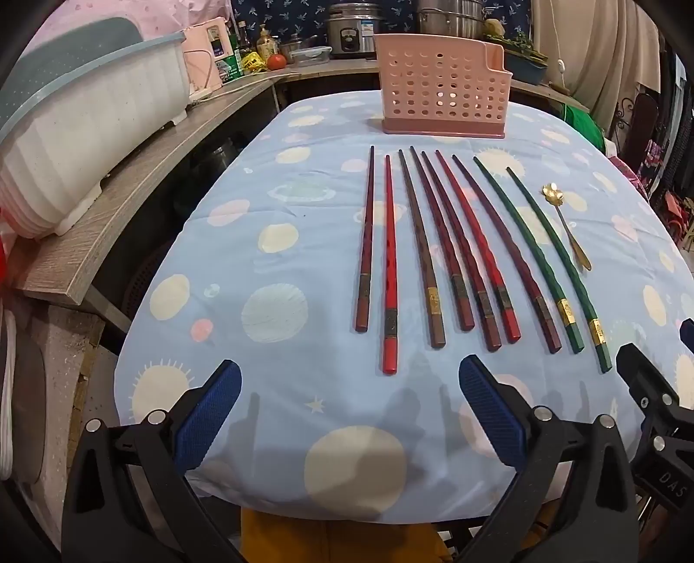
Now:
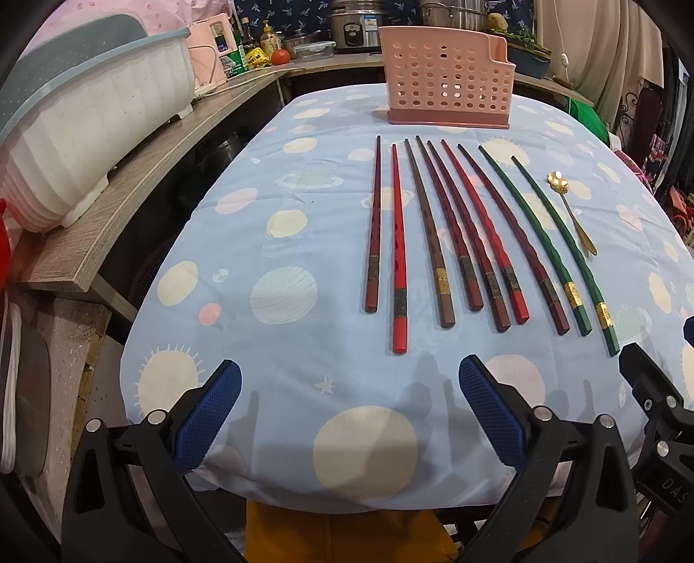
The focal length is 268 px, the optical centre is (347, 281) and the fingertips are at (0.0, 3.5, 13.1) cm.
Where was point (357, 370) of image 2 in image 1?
[347, 389]
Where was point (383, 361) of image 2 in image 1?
[373, 381]
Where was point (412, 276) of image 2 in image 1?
[403, 295]
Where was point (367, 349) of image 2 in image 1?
[357, 369]
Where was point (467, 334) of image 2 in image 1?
[458, 354]
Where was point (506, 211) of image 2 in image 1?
[500, 226]
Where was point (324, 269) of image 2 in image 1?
[315, 286]
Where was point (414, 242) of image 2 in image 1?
[405, 260]
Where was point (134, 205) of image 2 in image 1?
[127, 216]
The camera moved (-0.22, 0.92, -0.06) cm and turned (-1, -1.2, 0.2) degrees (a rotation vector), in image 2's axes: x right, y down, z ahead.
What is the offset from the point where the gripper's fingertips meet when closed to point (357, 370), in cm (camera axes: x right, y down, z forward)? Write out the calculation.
Same point in image 1: (347, 389)
Lens distortion: too large to triangulate
Depth by eye ≈ 14.1 cm
Right of the camera ≈ 0.5 cm
Down from the camera ≈ 4.9 cm
Offset = (right, down, depth) - fingertips = (0.5, 4.9, 14.1) - (0.0, 3.5, 13.1) = (0.5, 1.4, 1.0) cm
Would the fingertips close on that exact spot? maybe
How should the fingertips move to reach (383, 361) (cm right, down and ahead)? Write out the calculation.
Same point in image 1: (373, 381)
Lens distortion: too large to triangulate
Depth by eye ≈ 14.2 cm
Right of the camera ≈ 2.0 cm
Down from the camera ≈ 4.4 cm
Offset = (right, down, depth) - fingertips = (2.0, 4.4, 14.2) - (0.0, 3.5, 13.1) = (2.0, 0.9, 1.1) cm
Would the fingertips close on that exact spot? maybe
